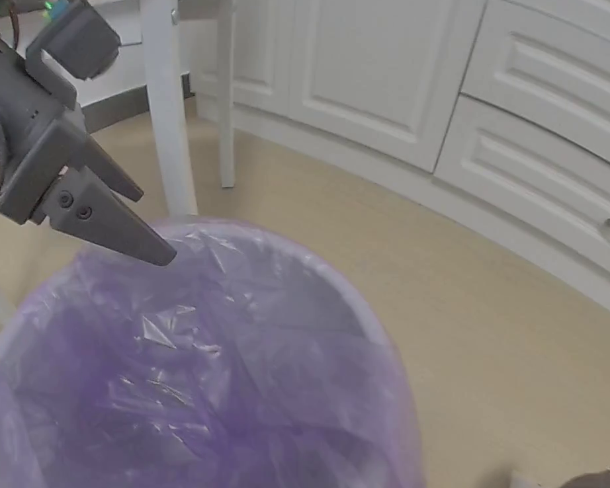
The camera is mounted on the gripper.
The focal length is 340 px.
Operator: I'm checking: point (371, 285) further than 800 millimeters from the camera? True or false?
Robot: False.
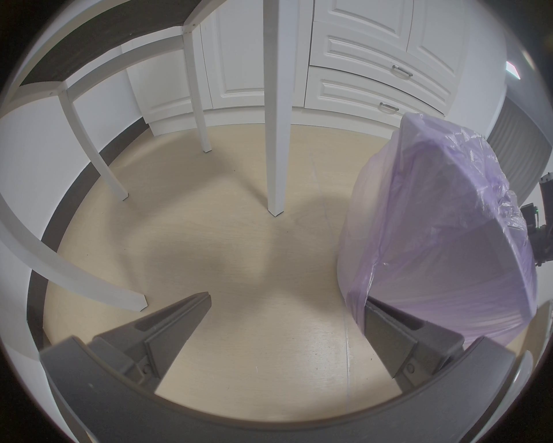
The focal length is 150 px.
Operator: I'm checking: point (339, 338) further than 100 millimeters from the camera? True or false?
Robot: True.
